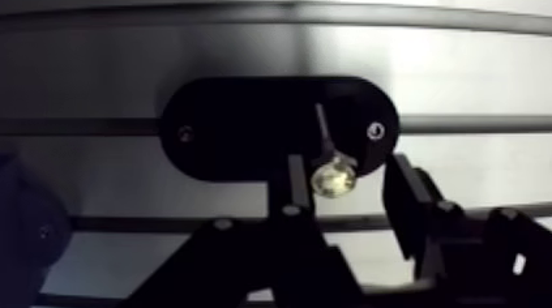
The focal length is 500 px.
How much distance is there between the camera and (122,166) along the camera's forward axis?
0.226 m

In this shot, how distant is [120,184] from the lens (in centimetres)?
22.9

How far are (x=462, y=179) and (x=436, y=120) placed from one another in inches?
1.32

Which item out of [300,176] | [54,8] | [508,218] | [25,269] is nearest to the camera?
[508,218]

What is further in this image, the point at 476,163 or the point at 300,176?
the point at 476,163

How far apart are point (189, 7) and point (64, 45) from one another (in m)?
0.059

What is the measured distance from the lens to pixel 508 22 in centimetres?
21.9

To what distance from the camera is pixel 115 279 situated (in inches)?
9.74

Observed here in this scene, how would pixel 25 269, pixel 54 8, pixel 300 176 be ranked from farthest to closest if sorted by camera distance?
pixel 25 269 > pixel 54 8 > pixel 300 176

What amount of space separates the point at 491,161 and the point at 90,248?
0.680 feet

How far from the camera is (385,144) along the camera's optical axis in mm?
219

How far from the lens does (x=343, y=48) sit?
21.3 cm

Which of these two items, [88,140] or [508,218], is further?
[88,140]

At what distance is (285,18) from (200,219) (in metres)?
0.104

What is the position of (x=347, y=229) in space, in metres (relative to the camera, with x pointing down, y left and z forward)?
(0.037, -0.036, 0.247)

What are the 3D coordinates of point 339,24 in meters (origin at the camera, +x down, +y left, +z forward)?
(-0.056, -0.028, 0.211)

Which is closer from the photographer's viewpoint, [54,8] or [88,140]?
[54,8]

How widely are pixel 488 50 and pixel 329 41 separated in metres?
0.077

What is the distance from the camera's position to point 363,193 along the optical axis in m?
0.237

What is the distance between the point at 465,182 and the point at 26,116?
0.215 m

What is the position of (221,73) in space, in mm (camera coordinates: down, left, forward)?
(-35, 24, 214)

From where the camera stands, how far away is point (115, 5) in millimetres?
200

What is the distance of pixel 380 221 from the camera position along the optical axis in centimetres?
25.0
